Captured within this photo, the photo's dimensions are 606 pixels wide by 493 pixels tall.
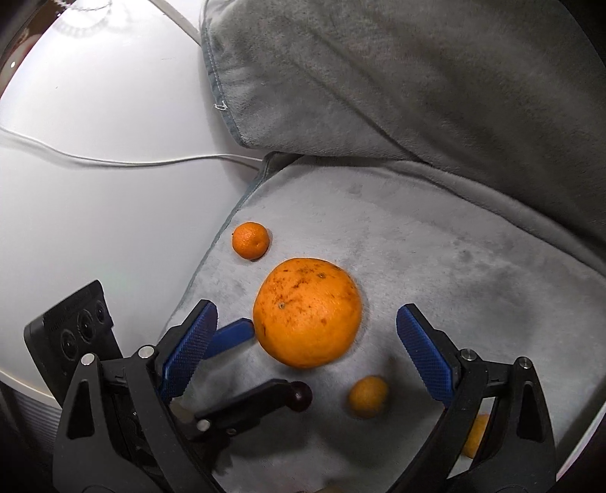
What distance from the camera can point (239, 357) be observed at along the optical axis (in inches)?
7.30

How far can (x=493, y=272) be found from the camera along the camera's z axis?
0.110m

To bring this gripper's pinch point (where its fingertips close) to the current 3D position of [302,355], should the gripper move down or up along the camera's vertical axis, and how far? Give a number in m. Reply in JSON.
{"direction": "down", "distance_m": 0.028}

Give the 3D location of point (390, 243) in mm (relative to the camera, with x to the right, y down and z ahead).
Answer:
(63, 3, 162)

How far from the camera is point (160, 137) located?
0.205 metres

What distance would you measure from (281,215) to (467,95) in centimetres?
20.0

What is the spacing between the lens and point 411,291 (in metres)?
0.138

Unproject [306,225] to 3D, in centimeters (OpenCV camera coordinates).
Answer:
(0.2, -1.3, 21.6)

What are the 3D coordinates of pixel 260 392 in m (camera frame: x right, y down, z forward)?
(-0.021, 0.074, 0.094)

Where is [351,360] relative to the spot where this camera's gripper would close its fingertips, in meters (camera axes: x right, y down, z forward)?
(0.030, 0.044, 0.010)

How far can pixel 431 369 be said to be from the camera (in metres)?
0.069

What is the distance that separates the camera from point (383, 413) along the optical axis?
0.109 m

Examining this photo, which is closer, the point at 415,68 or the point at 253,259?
the point at 415,68

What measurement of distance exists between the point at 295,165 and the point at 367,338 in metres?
0.196

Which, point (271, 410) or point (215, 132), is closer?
point (271, 410)

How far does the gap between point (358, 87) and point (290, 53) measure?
0.061 meters

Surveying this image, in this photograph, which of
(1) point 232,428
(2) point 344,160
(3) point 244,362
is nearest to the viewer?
(1) point 232,428

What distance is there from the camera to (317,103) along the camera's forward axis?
177 mm

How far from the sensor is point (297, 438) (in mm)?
125

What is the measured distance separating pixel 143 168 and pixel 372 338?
27.4cm

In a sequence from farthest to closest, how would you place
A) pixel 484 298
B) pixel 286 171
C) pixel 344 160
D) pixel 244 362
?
pixel 286 171, pixel 344 160, pixel 244 362, pixel 484 298

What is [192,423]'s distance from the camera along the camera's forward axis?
0.078m

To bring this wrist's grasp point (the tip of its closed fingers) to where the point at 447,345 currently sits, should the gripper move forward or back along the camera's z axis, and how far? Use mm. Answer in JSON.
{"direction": "back", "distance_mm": 59}

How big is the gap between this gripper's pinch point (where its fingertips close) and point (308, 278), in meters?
0.015

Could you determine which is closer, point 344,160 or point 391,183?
point 391,183

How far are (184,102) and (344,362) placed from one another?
0.295 metres

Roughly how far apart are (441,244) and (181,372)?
6.44 inches
